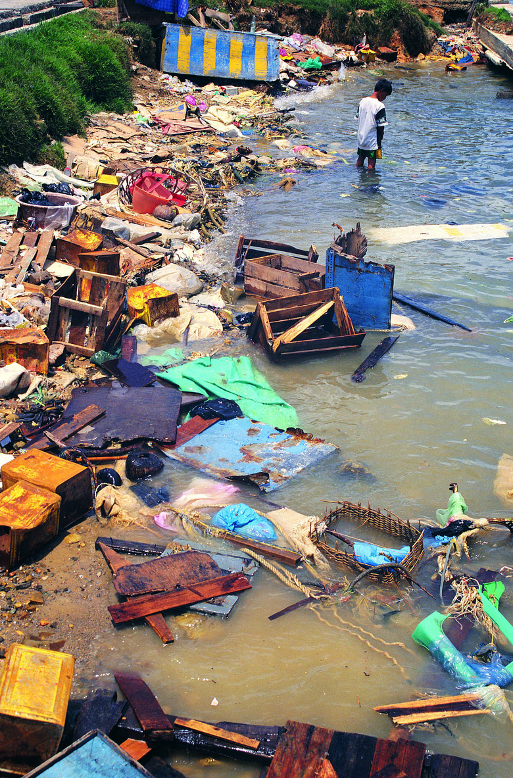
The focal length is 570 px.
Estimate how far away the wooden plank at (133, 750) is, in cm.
304.9
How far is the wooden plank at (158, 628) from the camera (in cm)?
387.1
